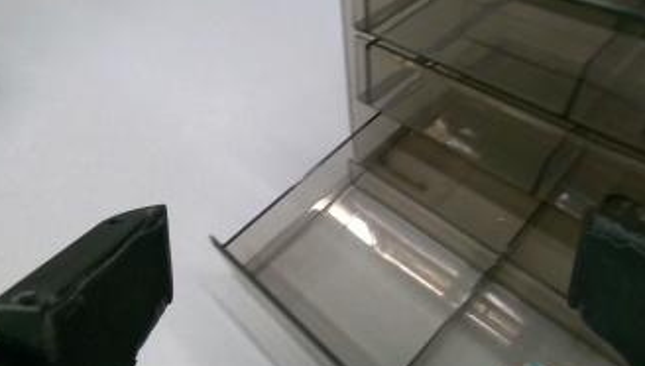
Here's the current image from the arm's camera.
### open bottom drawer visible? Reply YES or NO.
YES

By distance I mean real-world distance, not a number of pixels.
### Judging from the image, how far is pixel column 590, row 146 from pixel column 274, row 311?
0.120 m

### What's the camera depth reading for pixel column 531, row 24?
0.110 m

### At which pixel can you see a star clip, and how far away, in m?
No star clip visible

